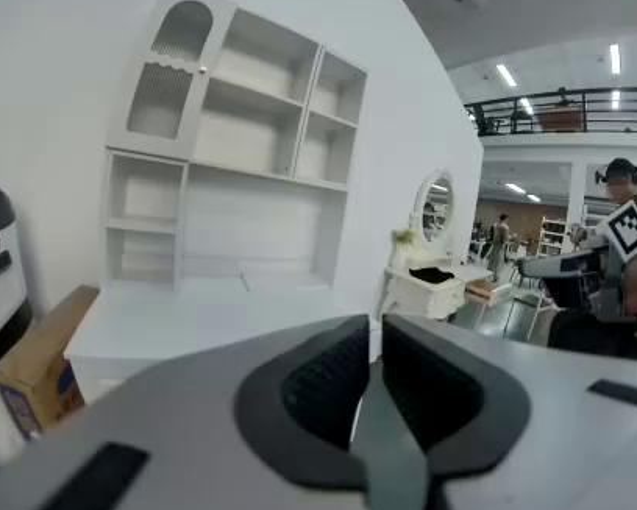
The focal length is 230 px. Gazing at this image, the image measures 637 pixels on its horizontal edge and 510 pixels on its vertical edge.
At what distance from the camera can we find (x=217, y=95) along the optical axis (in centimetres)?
88.3

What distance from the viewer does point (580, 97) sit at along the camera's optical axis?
6.573 feet

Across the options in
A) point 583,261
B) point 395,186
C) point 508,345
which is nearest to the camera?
point 508,345

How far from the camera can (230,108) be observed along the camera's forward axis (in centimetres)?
95.1

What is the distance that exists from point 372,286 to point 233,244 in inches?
39.40

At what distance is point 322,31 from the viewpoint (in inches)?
37.40

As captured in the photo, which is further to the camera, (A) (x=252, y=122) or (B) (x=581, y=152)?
(B) (x=581, y=152)

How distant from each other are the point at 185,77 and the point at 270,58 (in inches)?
19.79

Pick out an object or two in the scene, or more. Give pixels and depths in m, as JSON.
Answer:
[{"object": "desk", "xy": [217, 312], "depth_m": 0.861}]

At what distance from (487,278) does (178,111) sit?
230.2 cm

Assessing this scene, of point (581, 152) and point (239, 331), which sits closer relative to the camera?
point (239, 331)

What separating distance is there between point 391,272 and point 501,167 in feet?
15.369

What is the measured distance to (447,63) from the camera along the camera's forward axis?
376.1cm

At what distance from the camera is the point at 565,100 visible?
219.0 centimetres

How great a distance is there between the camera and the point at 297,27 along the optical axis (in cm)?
88.9

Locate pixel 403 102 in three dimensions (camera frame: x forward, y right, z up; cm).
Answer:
(135.3, 57.1, 107.6)

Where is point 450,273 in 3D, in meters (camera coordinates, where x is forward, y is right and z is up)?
(1.588, 0.961, -0.172)

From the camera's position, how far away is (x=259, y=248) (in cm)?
123.5
